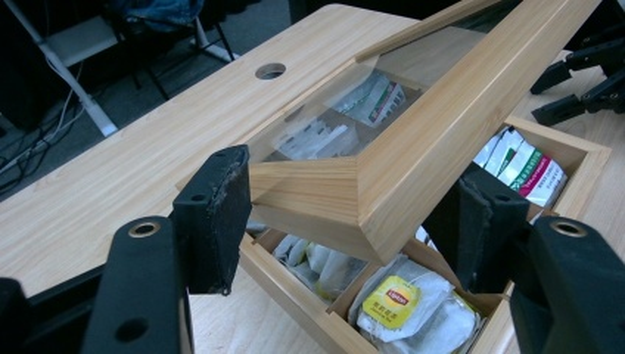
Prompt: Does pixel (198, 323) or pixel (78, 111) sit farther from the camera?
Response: pixel (78, 111)

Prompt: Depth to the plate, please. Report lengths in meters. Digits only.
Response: Not in the image.

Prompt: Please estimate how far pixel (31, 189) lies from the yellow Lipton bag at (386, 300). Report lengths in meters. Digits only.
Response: 0.455

